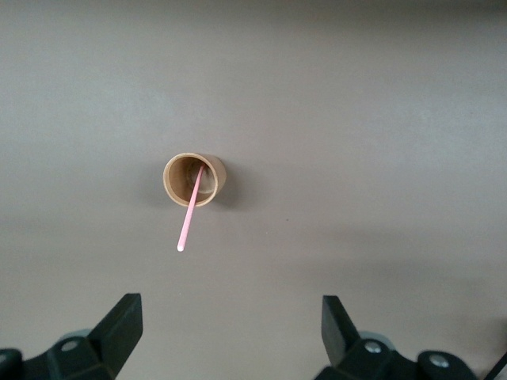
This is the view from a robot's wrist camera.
Expressed in the hand's own frame, the displacement to the tan cup is 11 centimetres to the left, 5 centimetres up and 37 centimetres forward.
With respect to the gripper tips, the lateral displacement of the pink chopstick is 8 centimetres to the left.
The axial distance from the jaws to the pink chopstick is 24 centimetres.
